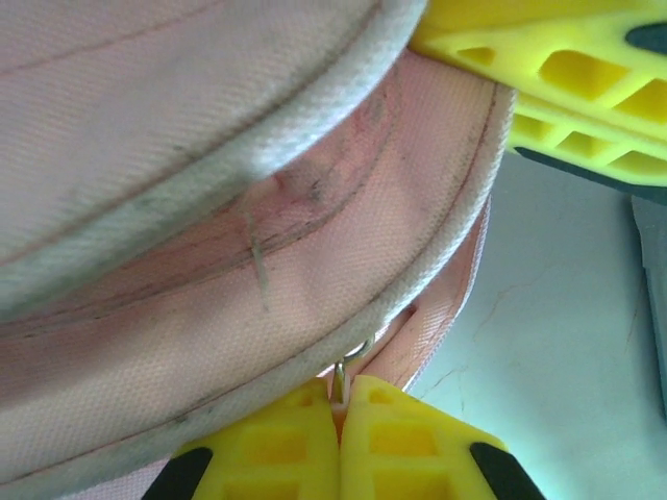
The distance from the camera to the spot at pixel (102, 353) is 6.5 centimeters.
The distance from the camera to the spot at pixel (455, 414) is 21.3 centimeters.
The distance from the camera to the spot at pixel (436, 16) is 6.4 centimeters.
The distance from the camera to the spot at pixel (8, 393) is 6.3 centimeters.
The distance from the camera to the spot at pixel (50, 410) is 6.3 centimeters.
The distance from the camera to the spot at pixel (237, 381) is 6.6 centimeters.
